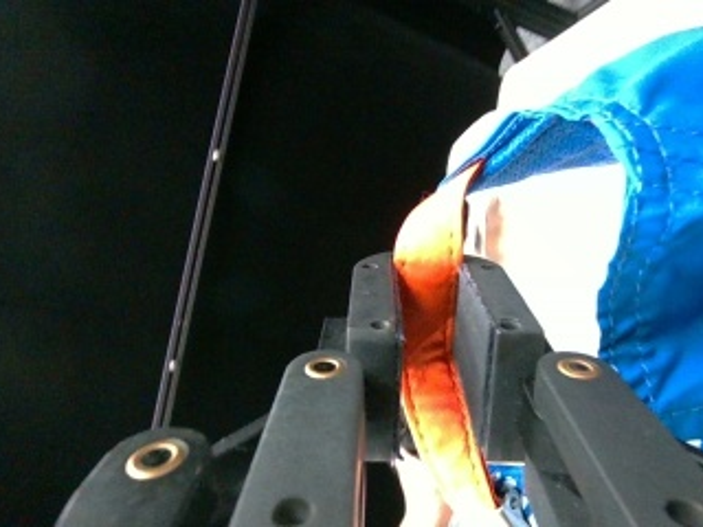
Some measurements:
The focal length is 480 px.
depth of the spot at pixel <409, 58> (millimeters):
1473
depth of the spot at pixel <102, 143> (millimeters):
1162
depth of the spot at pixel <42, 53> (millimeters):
1122
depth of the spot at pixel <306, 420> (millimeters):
61
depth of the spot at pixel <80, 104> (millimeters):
1147
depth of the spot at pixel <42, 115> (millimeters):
1122
